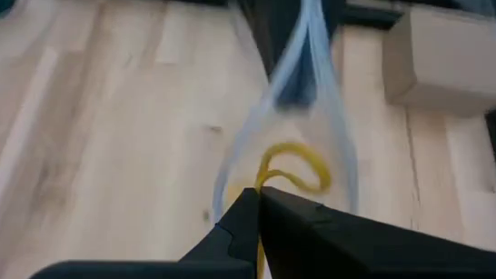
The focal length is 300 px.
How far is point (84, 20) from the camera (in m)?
0.364
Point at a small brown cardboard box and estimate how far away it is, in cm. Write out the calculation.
Pixel: (444, 63)
Endpoints: (441, 111), (455, 12)
Span in pixels = √((455 - 441)² + (111 - 12)²) = 100 px
True span ≈ 11.5 cm
Depth = focal length · true span / span in pixels = 300 · 11.5 / 100 = 34.5 cm
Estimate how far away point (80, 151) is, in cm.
30.6
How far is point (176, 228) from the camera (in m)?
0.286
